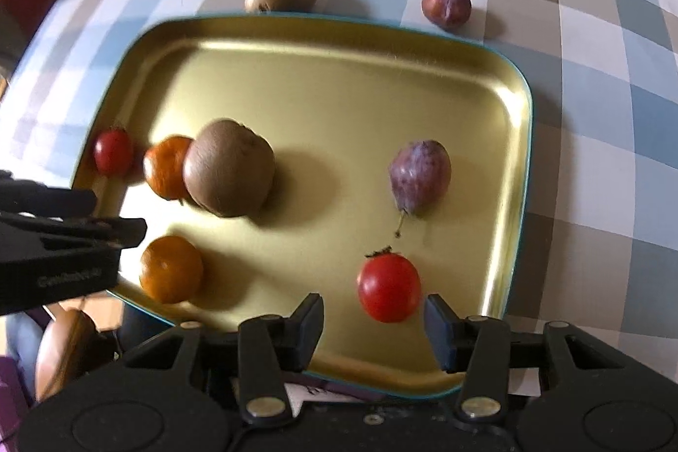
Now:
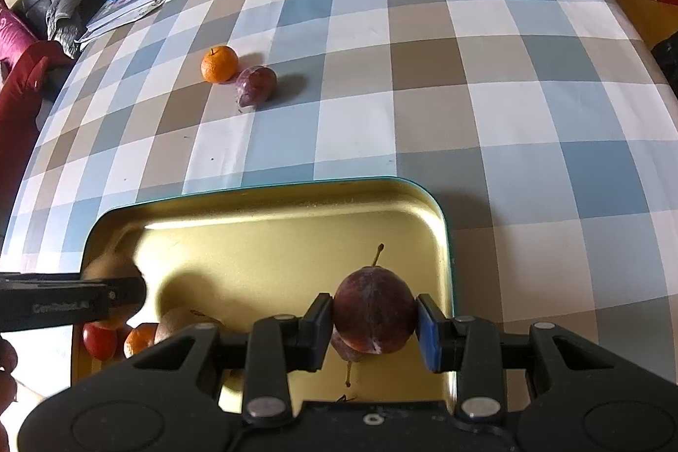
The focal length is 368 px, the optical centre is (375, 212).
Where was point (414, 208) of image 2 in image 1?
[495, 87]
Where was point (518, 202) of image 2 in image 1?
[586, 117]
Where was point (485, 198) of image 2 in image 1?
[559, 102]
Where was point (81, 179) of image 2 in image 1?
[128, 0]
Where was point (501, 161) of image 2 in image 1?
[578, 77]
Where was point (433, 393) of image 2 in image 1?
[475, 269]
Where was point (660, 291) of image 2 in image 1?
out of view
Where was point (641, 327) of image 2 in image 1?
[665, 272]
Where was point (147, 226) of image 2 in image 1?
[199, 44]
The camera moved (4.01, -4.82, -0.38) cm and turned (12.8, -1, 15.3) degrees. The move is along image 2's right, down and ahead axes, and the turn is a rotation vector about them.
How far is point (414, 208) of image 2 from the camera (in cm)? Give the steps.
Same point in image 1: (495, 87)
Lens distortion: too large to triangulate
Estimated depth: about 24.3 cm
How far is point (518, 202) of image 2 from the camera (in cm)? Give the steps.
Same point in image 1: (586, 117)
Lens distortion: too large to triangulate
Estimated depth: about 24.1 cm
